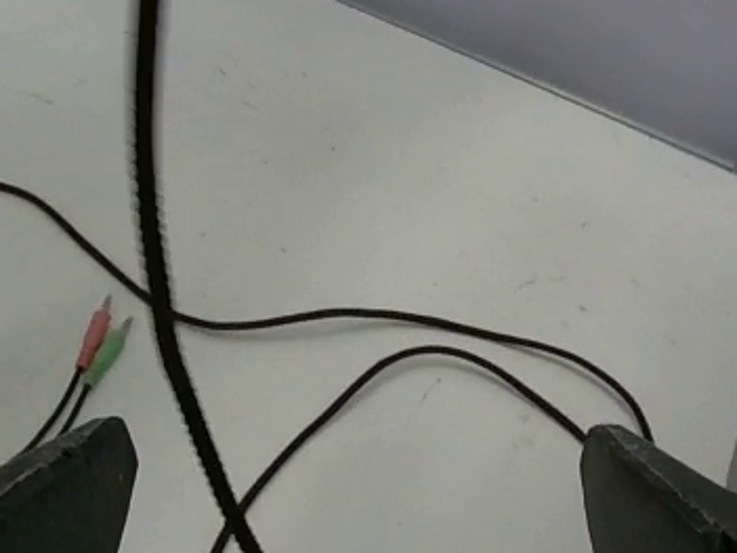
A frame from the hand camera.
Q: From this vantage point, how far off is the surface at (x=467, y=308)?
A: 472 mm
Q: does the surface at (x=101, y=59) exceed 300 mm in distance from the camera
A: yes
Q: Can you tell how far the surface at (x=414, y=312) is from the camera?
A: 461 mm
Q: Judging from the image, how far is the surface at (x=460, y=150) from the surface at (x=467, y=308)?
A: 159 mm
